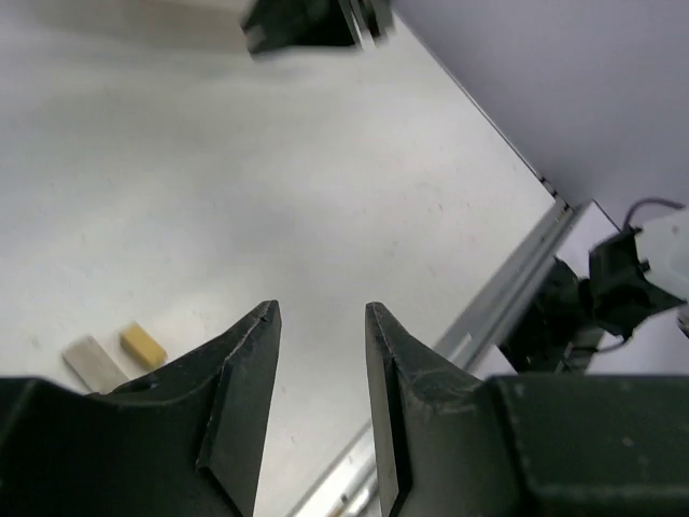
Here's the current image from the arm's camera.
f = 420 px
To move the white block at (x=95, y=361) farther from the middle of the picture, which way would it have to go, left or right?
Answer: left
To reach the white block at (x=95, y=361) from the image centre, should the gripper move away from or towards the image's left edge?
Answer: towards
